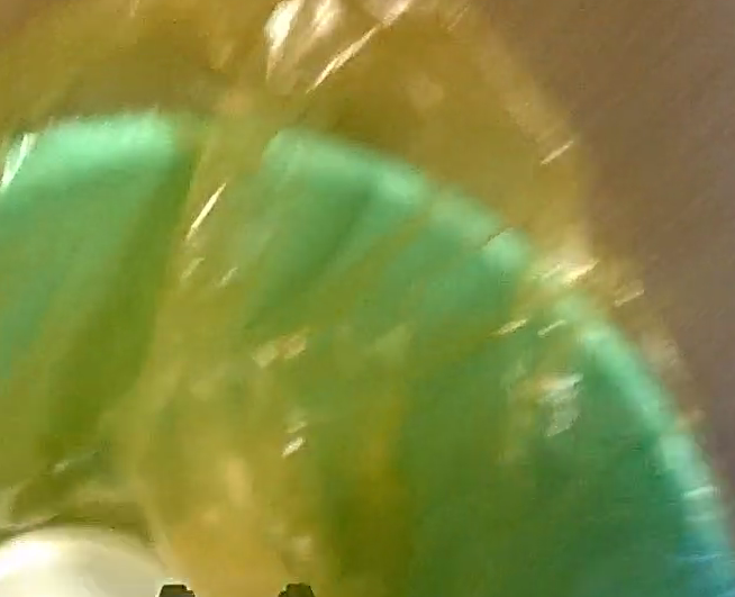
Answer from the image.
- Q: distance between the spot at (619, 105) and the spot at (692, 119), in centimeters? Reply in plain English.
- As the crow flies, the spot at (619, 105) to the spot at (692, 119) is 2.7 centimeters.
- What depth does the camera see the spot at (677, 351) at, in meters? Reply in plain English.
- Measured from the camera, the spot at (677, 351) is 0.334 meters away.
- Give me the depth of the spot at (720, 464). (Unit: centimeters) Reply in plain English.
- The distance from the camera to the spot at (720, 464) is 35.9 centimeters.
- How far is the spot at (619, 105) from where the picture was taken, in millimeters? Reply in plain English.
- Along the camera's viewing axis, the spot at (619, 105) is 281 millimeters out.
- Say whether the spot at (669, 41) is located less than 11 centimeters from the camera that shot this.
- no
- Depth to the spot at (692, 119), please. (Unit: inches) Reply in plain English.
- The spot at (692, 119) appears at a camera distance of 10.9 inches.
